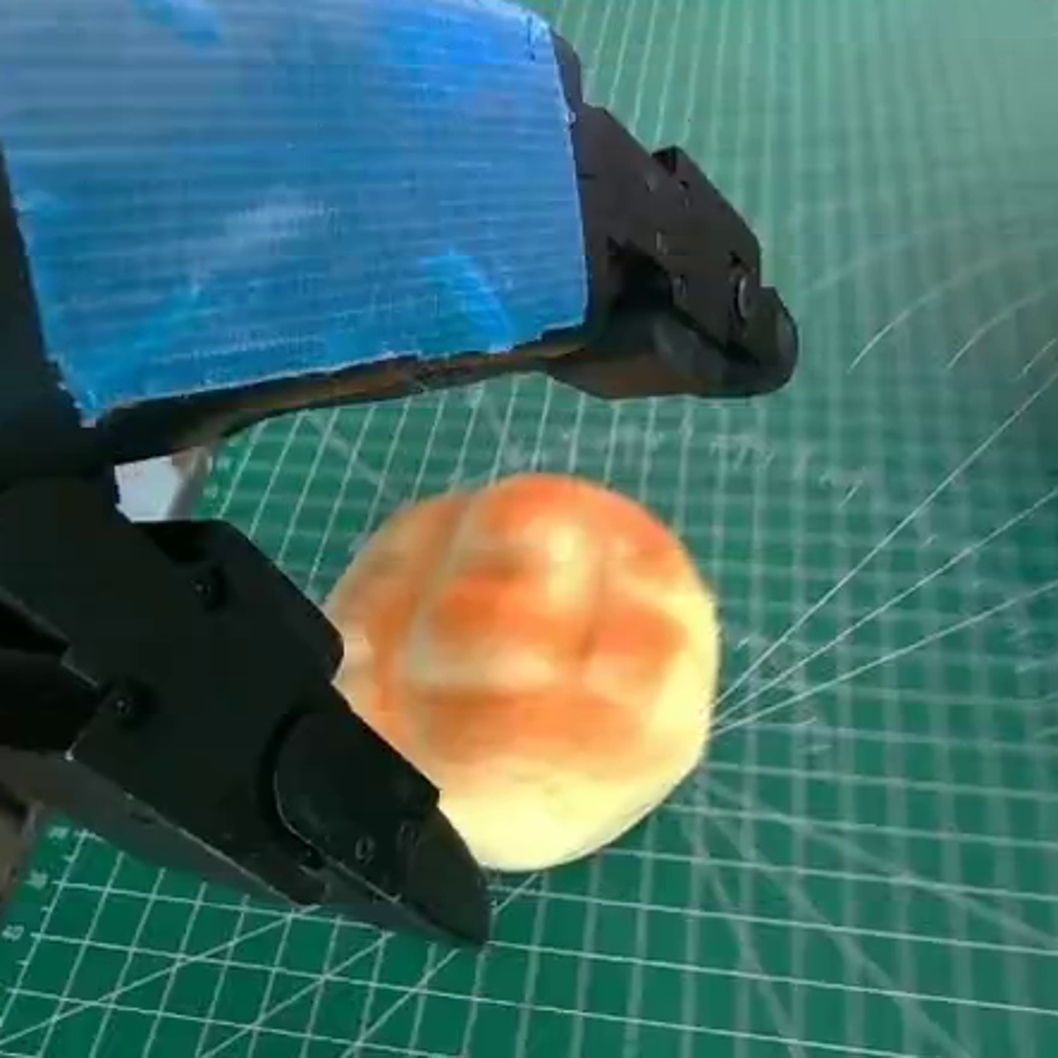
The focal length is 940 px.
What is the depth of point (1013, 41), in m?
0.354
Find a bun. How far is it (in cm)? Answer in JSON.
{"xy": [526, 660], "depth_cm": 15.5}
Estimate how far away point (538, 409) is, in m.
0.254
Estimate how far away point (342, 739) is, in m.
0.091
